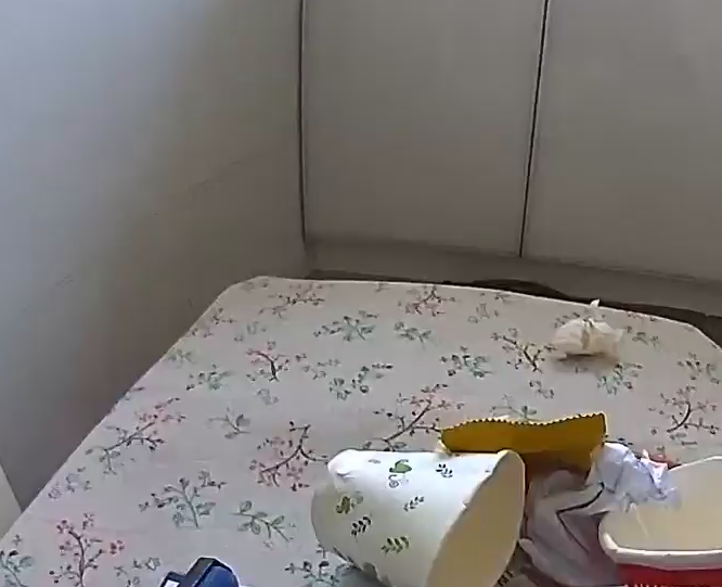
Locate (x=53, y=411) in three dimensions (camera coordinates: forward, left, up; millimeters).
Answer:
(628, 320, -107)

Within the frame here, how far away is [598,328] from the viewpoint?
0.512 meters

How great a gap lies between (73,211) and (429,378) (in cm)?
40.4

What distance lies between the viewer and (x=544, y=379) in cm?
49.2

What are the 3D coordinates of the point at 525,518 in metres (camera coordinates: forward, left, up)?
(0.296, -0.076, -0.106)

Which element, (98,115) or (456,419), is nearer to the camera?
(456,419)

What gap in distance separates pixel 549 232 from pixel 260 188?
0.486 metres

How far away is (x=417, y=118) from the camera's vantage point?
1086 mm

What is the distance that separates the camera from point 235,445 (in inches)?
17.49

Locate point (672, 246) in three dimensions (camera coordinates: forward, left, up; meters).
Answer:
(1.046, -0.521, 0.089)

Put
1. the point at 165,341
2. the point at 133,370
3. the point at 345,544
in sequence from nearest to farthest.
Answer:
the point at 345,544, the point at 133,370, the point at 165,341

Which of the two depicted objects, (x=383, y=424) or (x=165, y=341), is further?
(x=165, y=341)

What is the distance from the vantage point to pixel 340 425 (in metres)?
0.454

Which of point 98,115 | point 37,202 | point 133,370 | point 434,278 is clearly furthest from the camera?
point 434,278

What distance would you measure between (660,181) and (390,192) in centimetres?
45.8

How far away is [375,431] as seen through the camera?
448mm

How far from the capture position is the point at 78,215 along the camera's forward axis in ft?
2.120

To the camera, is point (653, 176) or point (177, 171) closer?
point (177, 171)

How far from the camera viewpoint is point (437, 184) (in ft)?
3.708

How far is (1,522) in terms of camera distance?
1.321ft

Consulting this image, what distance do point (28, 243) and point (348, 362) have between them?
331 millimetres

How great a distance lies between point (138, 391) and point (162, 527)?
0.518ft

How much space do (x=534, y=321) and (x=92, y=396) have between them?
47.5 centimetres
